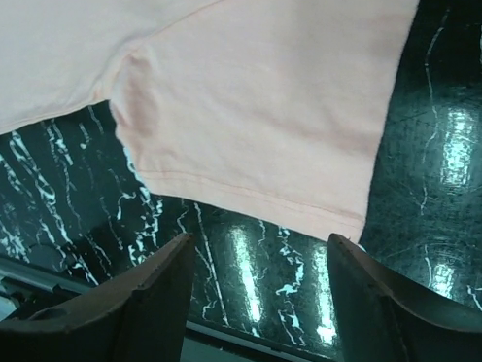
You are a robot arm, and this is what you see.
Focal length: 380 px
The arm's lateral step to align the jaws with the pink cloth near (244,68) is 1.0 cm left.
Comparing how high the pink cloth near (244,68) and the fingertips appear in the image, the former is higher.
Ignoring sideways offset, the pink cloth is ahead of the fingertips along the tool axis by 12.1 cm.
